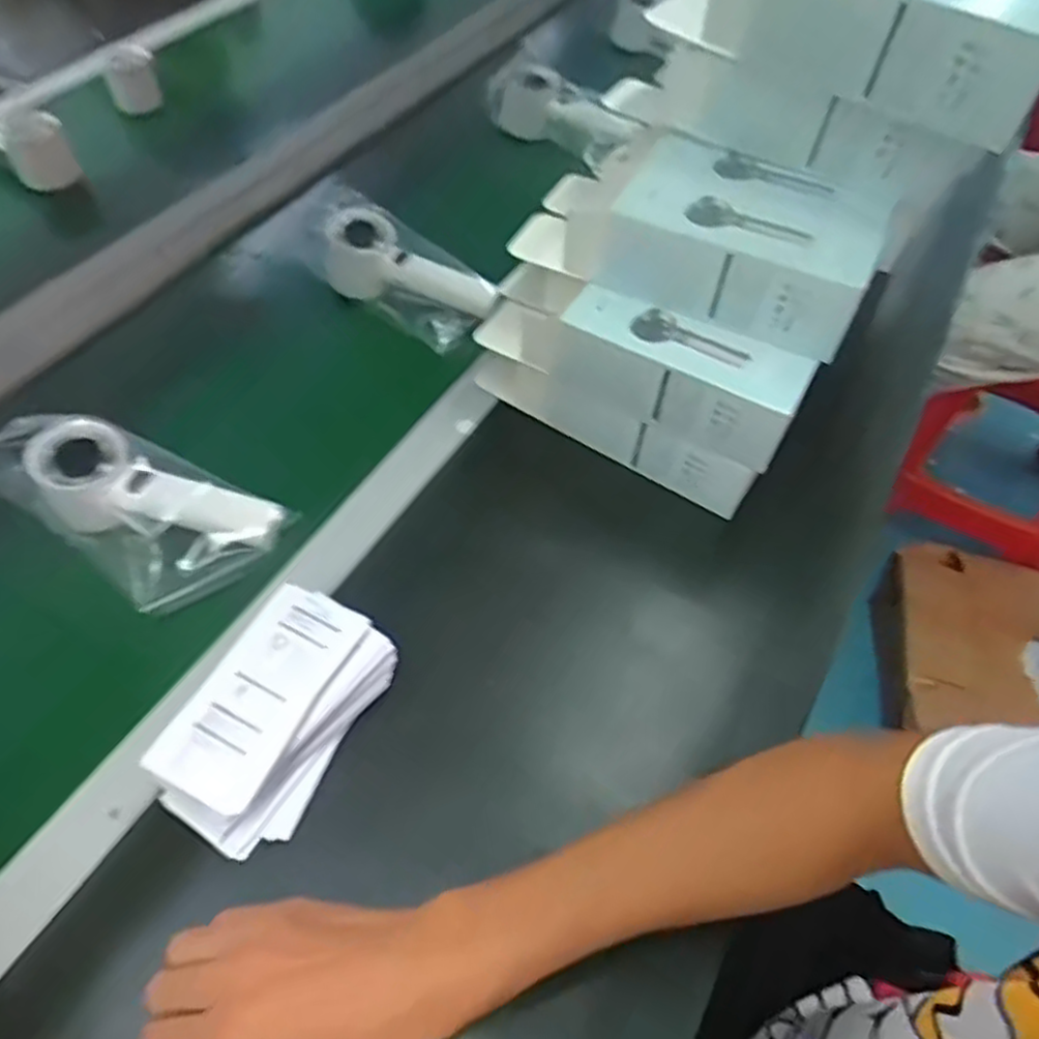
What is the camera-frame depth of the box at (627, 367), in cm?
53.0
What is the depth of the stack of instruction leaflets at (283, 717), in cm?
42.3
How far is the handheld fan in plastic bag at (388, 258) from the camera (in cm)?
67.5
